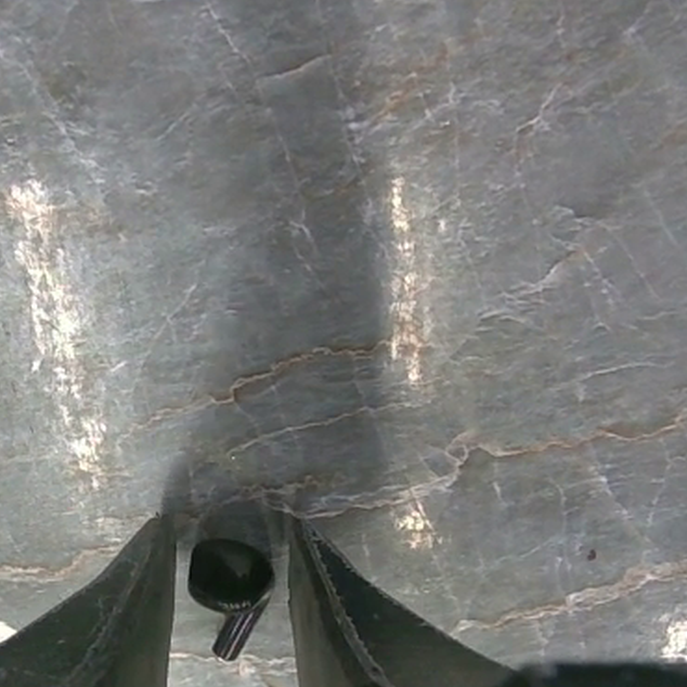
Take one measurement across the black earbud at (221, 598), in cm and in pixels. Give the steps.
Real size ≈ 1.5 cm
Edge pixels: (194, 598), (268, 598)
Size in pixels = 268 - 194 = 74 px
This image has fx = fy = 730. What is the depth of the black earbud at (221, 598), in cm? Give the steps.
Depth = focal length × real size / size in pixels = 730 × 1.5 / 74 = 14.8 cm
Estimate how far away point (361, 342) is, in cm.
13.5
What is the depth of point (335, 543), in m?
0.15
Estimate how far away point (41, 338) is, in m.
0.14
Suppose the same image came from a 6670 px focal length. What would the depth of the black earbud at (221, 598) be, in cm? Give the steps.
Depth = focal length × real size / size in pixels = 6670 × 1.5 / 74 = 135.2 cm
